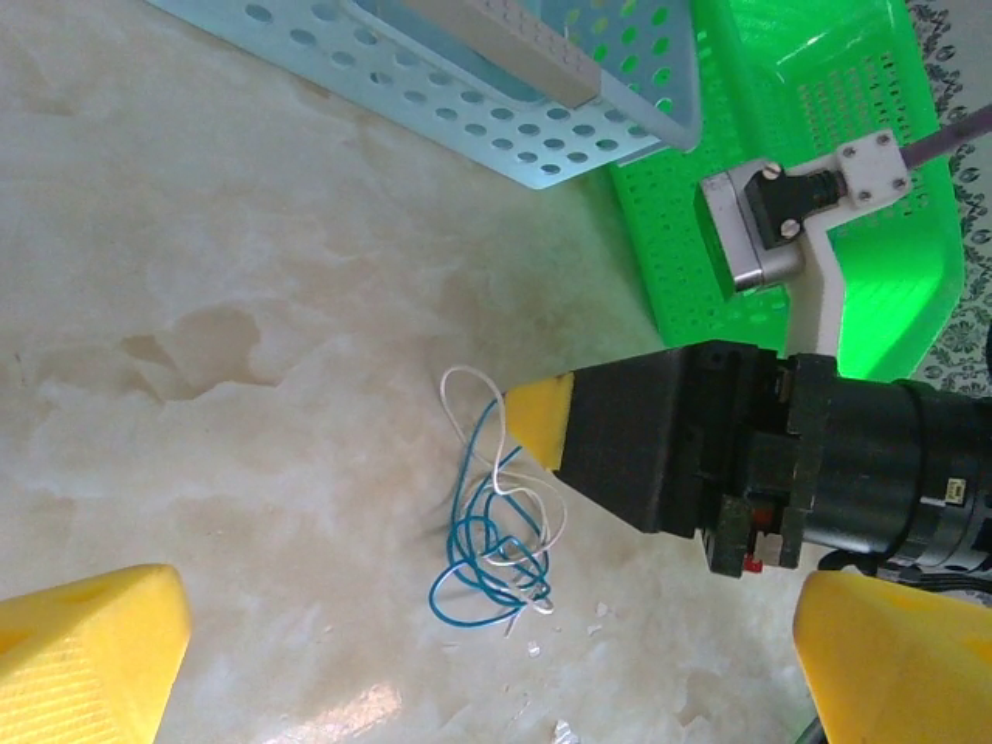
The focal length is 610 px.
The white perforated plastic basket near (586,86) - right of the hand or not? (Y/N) Y.
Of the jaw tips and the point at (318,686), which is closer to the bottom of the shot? The point at (318,686).
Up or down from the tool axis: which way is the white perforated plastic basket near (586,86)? Up.
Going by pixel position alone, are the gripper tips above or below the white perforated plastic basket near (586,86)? Below.
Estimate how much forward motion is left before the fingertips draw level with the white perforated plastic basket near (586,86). 146 mm.
